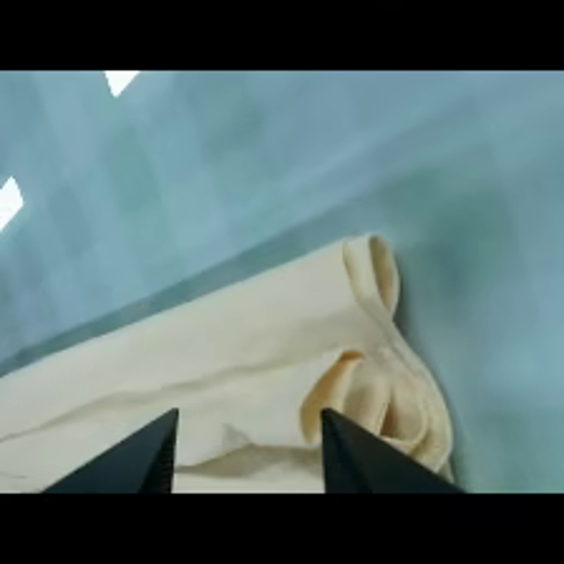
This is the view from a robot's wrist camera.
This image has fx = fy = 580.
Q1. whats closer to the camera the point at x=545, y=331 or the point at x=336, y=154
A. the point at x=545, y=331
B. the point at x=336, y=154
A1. A

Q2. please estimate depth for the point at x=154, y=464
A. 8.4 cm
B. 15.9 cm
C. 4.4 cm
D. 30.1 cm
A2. B

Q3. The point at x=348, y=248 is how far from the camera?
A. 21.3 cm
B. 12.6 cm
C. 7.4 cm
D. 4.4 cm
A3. A

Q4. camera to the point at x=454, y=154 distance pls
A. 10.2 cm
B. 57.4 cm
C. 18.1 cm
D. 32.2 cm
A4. C

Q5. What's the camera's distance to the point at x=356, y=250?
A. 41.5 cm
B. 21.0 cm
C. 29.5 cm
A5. B

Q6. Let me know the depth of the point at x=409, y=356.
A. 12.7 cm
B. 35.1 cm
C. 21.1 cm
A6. C

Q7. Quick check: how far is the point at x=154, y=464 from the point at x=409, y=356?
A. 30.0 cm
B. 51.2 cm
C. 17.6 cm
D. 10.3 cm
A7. D

